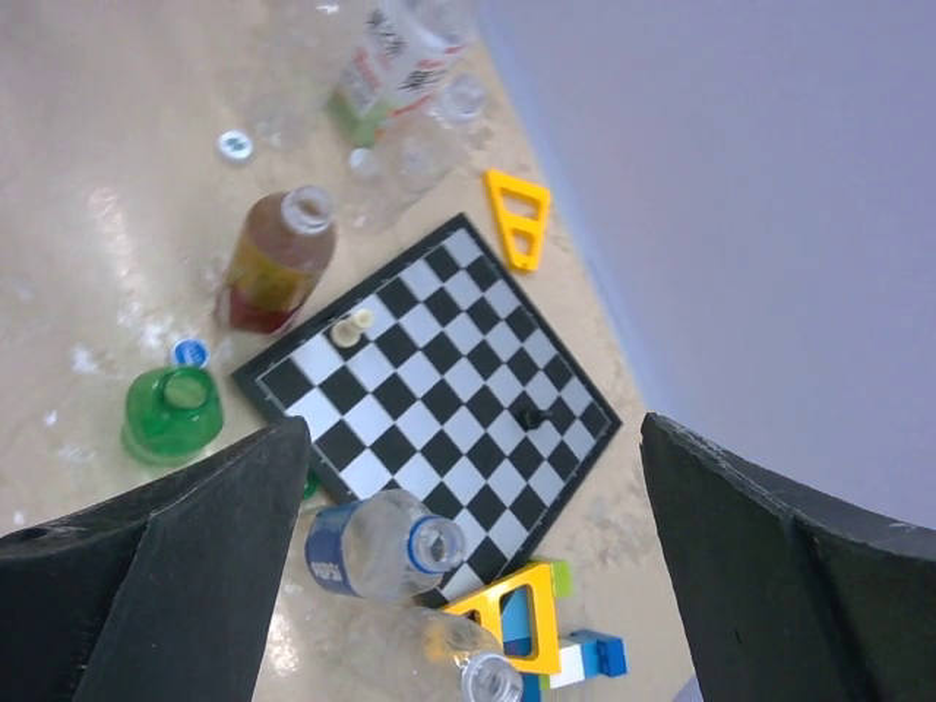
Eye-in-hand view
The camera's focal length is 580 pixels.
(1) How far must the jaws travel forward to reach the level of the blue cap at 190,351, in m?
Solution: ~0.220 m
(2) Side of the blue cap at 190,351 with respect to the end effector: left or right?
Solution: left
